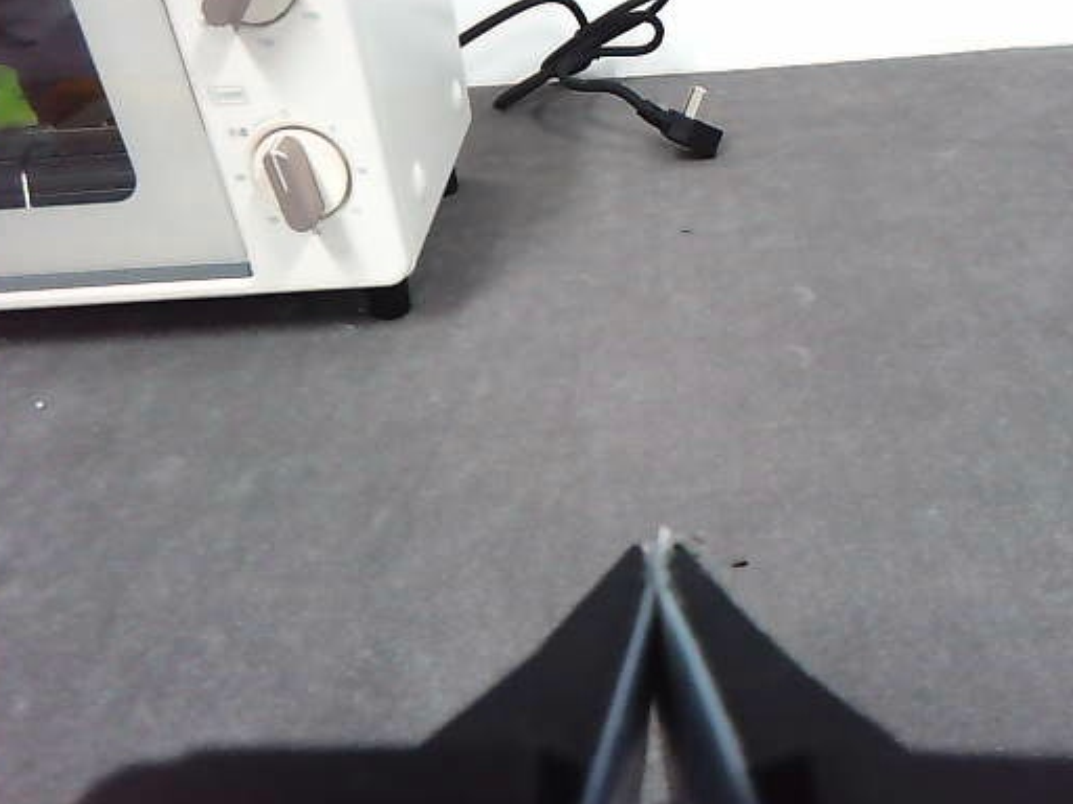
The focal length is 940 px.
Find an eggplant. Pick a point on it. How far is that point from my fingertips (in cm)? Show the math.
Where the fingertips would meet: at (659, 566), depth ≈ 13.4 cm
Eggplant: at (5, 97), depth ≈ 35.5 cm
Ahead = object depth − fingertip depth = 35.5 − 13.4 = 22.1 cm
Right of the fingertips ≈ -24.6 cm
Down from the fingertips ≈ -13.4 cm
Straight-line distance = √(ahead² + right² + down²) = √(22.1² + (-24.6)² + (-13.4)²) = 35.7 cm
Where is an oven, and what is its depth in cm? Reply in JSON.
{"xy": [369, 11], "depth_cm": 36.1}
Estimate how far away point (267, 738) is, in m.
0.246
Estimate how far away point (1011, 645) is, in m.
0.260
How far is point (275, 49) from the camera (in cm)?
34.1
